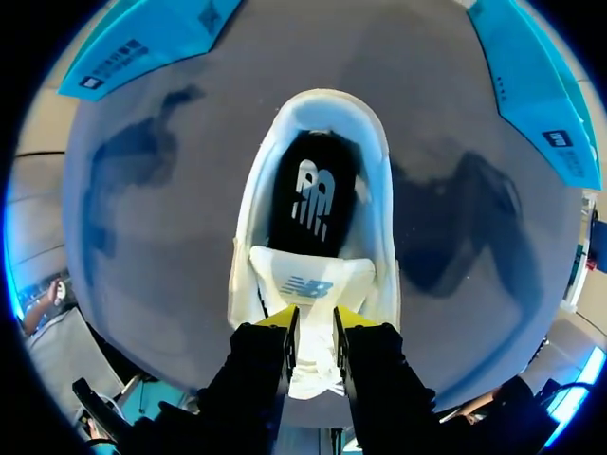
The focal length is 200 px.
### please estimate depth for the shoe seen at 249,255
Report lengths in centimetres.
About 10.6 cm

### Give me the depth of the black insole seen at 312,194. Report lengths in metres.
About 0.144 m

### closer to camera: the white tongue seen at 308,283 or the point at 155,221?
The white tongue seen at 308,283

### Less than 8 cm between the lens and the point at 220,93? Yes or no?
No

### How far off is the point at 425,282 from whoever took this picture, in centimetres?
About 20.5 cm

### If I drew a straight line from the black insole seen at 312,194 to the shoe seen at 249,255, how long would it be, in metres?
About 0.065 m

